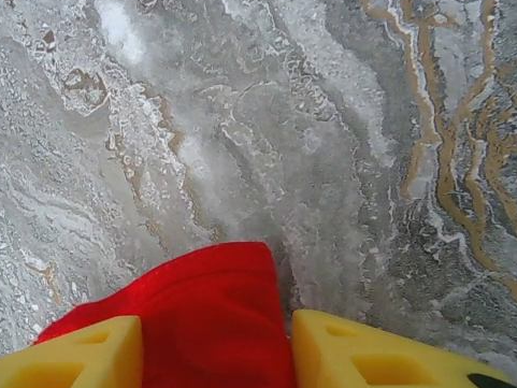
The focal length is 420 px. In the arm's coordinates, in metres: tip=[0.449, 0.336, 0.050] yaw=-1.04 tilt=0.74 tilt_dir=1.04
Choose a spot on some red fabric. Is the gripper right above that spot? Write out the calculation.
Red fabric: pixel (218, 369)
Going straight down, the gripper lands at: (216, 332)
Offset right in the image: about 0.000 m
Offset up in the image: about -0.007 m
Image right, in the arm's axes = (cos(yaw), sin(yaw)) = (cos(-1.04), sin(-1.04)) = (0.506, -0.862)
Image up, in the arm's axes = (-sin(yaw), cos(yaw)) = (0.862, 0.506)
Move = offset right * image right + offset up * image up = 0.000 * (0.506, -0.862) + (-0.007) * (0.862, 0.506) = (-0.006, -0.004) m
Goal = tip + move = (0.449, 0.336) + (-0.006, -0.004) = (0.443, 0.332) m
Length of the move = sqrt((-0.006)^2 + (-0.004)^2) = 0.007 m
Lined up (within 0.02 m)? 0.007 < 0.02, so yes
